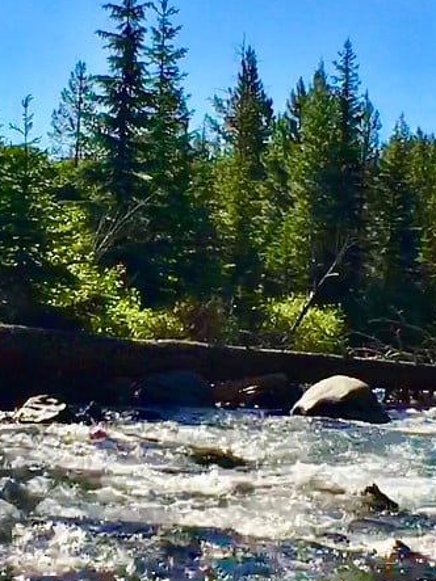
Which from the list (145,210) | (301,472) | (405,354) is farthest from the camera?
(145,210)

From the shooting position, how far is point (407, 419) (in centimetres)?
1902

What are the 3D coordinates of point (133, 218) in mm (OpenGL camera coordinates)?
(-2976, 2523, -31039)

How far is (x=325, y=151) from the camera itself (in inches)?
1858

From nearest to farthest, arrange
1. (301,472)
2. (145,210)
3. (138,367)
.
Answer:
1. (301,472)
2. (138,367)
3. (145,210)

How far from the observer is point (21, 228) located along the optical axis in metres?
22.2

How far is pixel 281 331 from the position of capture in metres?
35.3

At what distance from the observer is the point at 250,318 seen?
37.5m

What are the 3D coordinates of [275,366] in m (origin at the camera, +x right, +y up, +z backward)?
(1.43, -1.91, -22.04)

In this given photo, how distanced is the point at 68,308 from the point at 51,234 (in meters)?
2.09

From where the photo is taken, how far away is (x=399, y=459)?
44.5 ft

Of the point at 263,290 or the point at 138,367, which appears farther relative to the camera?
the point at 263,290

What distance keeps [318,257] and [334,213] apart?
2.53 metres

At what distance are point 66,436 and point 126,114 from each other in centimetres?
1907

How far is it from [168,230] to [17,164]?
33.4 ft

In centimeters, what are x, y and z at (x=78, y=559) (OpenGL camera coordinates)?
(-124, -238, -762)

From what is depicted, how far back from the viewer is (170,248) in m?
31.8

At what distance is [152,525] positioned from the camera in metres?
8.98

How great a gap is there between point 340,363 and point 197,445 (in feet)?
29.3

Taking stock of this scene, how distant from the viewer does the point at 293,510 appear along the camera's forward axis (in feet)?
32.2

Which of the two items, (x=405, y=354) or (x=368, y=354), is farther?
(x=368, y=354)

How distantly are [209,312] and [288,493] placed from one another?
21932 mm

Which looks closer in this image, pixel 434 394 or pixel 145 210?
pixel 434 394
